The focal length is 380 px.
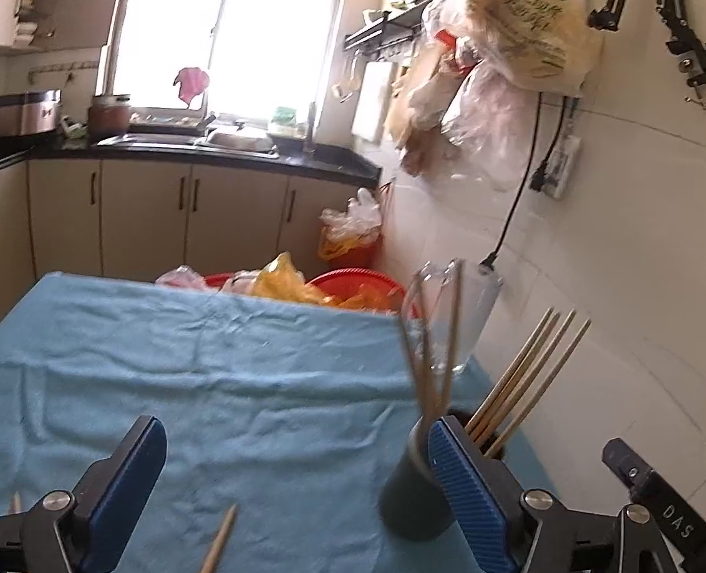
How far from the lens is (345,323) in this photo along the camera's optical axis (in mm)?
582

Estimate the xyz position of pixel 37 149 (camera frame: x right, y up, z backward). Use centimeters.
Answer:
(-122.9, 59.6, -107.8)

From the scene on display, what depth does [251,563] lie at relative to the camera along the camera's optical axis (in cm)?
22.5

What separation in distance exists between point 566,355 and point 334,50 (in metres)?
1.851

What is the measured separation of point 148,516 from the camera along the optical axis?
9.04 inches

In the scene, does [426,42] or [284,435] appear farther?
[426,42]

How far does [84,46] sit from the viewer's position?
1.297 m

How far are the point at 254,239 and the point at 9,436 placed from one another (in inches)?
50.49

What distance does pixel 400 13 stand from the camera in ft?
3.365

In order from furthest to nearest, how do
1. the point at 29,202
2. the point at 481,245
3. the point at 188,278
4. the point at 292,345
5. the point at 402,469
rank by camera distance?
the point at 29,202, the point at 188,278, the point at 481,245, the point at 292,345, the point at 402,469

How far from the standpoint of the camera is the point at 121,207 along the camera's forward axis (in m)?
1.270

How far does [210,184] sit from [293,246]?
411mm

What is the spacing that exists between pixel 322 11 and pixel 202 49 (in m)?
0.646

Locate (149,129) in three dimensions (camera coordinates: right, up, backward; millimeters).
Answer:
(-974, 807, -1596)

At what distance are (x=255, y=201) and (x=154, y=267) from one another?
503mm

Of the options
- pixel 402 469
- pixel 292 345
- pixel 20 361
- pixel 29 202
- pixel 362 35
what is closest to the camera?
pixel 402 469

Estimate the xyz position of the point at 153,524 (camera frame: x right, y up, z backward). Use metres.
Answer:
(-0.150, -0.184, -0.225)

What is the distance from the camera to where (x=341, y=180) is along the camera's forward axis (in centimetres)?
143.9

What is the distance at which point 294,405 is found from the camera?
0.397m

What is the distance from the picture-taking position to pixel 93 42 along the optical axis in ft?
4.289

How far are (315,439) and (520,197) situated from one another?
589mm

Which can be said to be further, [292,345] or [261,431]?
[292,345]
